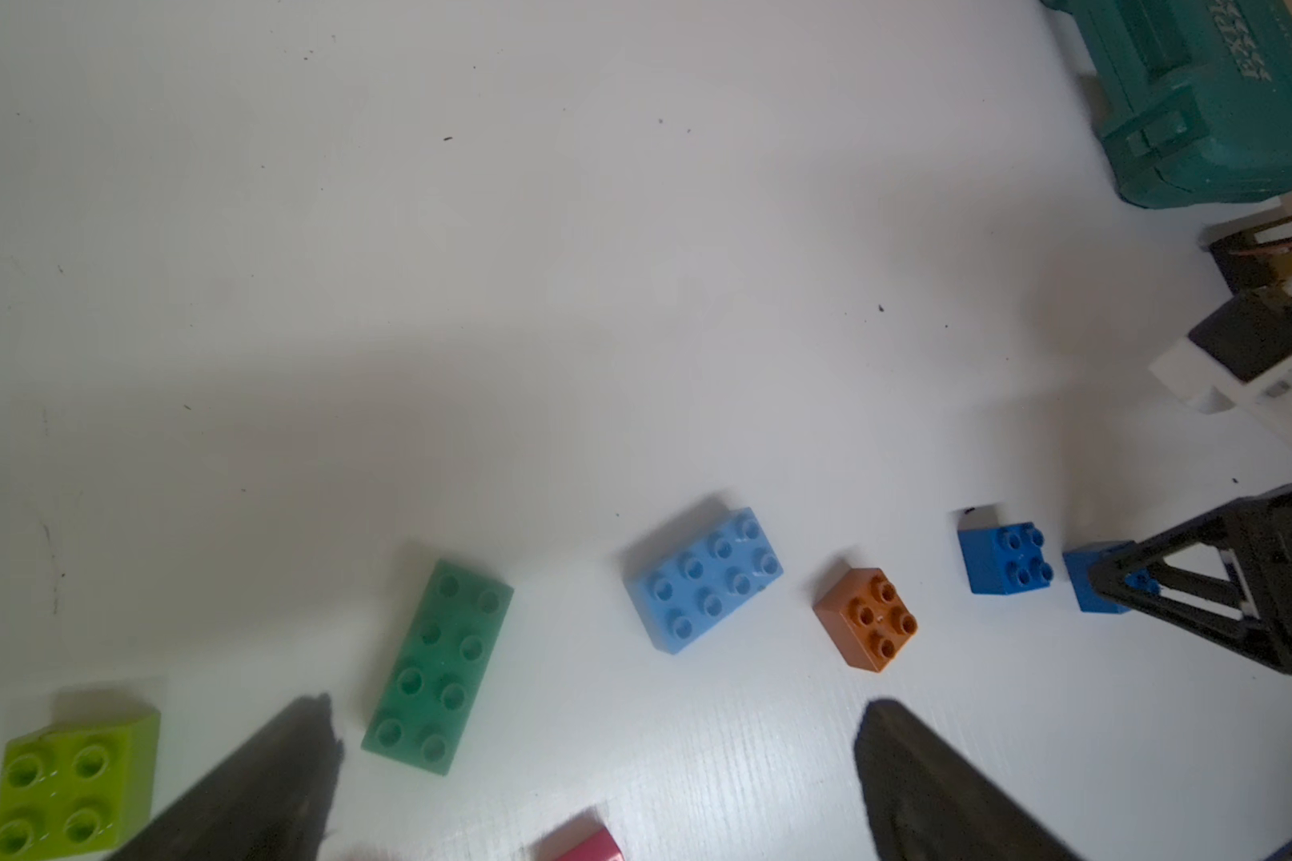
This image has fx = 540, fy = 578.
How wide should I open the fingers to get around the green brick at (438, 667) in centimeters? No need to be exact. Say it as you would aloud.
Three centimetres
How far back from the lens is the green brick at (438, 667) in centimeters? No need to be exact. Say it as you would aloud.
Nineteen centimetres
